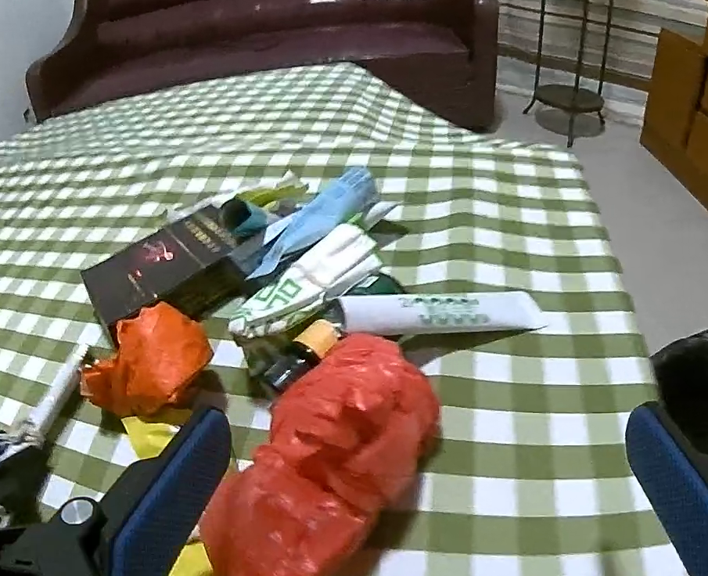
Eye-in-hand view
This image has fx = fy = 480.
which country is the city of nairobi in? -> nairobi is in kenya.
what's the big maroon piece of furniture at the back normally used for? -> it's normally used for sitting on and relaxing.
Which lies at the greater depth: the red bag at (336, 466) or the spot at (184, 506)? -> The red bag at (336, 466).
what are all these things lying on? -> a green and white checked cloth
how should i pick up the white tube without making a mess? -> hold it gently without squeezing, in case the cap is loose and the contents come out.
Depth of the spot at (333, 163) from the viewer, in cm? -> 32.7 cm.
